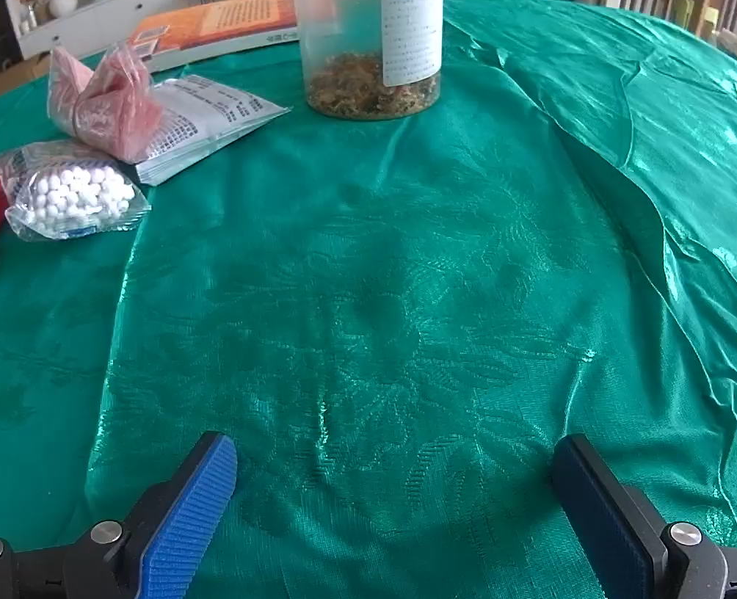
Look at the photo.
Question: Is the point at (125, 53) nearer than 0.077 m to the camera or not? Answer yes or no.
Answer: no

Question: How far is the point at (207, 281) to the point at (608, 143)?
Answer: Around 21.4 cm.

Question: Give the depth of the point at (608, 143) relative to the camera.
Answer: About 21.5 cm from the camera.

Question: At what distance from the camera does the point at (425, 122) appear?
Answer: Its depth is about 22.8 cm.

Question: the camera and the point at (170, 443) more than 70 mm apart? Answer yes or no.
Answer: yes

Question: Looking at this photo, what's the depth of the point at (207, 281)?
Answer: The camera is 16.0 cm from the point at (207, 281).

